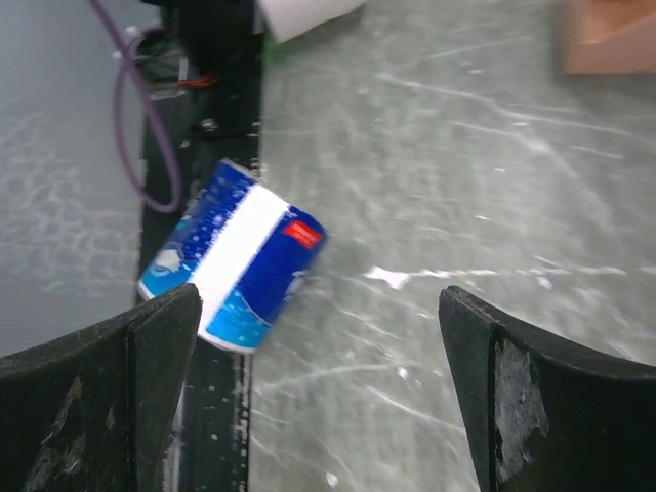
<question>How long is a straight line from the fingertips to the wrapped roll located at (232,256)?
A. 5.5 inches
B. 11.9 inches</question>
<answer>A</answer>
